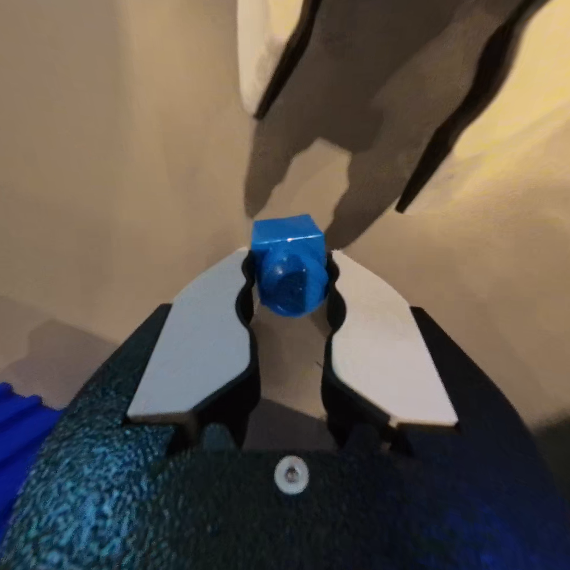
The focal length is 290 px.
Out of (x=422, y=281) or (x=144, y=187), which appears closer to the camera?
(x=422, y=281)

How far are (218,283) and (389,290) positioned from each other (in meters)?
0.060

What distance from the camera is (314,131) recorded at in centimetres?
17.3

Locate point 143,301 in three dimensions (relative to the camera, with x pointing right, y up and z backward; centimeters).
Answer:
(-10.7, -1.1, -22.2)

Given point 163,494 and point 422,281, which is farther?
point 422,281

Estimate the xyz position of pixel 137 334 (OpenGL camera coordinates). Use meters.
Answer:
(-0.042, -0.014, -0.083)

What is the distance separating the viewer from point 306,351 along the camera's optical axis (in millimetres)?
206

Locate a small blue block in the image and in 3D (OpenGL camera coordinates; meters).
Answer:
(288, 257), at (0.001, 0.011, -0.109)

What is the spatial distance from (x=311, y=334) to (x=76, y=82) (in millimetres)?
236

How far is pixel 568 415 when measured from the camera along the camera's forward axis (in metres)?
0.180

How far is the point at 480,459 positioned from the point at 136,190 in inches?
8.97

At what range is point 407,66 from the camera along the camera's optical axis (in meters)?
0.156

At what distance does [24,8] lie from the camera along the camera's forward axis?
7.46 inches

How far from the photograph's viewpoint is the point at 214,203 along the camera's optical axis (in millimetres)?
195

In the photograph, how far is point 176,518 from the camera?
4.6 centimetres

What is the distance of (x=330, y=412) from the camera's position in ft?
0.258

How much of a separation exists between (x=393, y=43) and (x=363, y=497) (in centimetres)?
20.5

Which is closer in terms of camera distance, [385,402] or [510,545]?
[510,545]
